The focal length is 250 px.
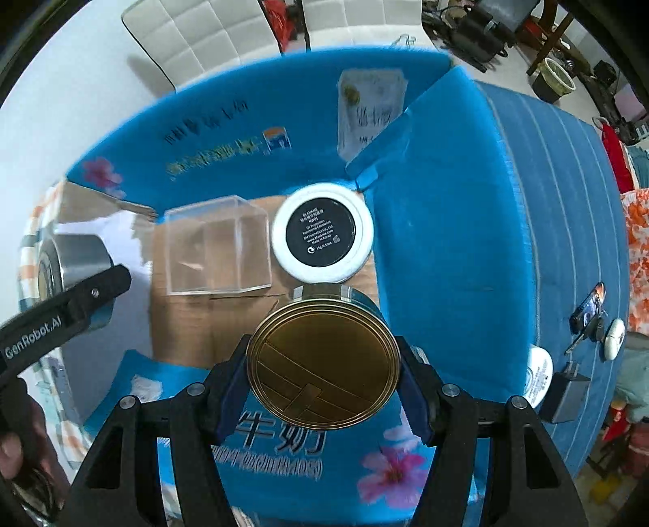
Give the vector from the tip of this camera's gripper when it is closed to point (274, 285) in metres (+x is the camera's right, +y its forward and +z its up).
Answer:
(-0.042, 0.078, 0.027)

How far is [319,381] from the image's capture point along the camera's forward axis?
0.09 meters

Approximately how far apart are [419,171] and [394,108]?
1.69 inches

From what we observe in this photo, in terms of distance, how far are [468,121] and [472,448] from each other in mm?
135

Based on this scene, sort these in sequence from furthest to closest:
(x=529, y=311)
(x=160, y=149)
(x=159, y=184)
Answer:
(x=159, y=184) → (x=160, y=149) → (x=529, y=311)

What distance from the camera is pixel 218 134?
140mm

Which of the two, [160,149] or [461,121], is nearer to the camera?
[461,121]

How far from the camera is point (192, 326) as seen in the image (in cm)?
21.7

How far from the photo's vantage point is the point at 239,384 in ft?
0.27

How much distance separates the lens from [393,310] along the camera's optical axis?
0.601 ft

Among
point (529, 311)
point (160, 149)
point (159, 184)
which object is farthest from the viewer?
point (159, 184)

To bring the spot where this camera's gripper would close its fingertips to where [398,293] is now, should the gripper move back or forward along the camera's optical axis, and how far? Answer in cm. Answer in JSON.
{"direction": "forward", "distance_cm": 4.7}

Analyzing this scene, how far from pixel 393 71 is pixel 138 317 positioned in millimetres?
310

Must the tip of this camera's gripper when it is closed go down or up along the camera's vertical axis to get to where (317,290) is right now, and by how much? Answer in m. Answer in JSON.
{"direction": "up", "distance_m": 0.031}

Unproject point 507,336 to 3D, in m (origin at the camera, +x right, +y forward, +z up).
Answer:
(0.085, 0.090, -0.028)

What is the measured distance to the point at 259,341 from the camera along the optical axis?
0.09 m

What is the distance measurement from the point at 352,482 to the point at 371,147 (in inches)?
8.64

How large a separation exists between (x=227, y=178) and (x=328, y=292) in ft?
0.48

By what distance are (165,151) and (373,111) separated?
0.494 feet

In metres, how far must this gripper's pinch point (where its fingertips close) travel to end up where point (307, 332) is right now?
0.05

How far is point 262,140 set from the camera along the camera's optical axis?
15.0cm

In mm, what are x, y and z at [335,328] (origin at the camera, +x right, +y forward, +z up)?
(4, 84, -18)

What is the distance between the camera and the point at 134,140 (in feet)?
0.41

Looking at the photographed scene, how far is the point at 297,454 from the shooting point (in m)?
0.14

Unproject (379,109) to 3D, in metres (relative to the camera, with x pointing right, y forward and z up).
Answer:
(0.034, 0.126, 0.101)

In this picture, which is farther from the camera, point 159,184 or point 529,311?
point 159,184
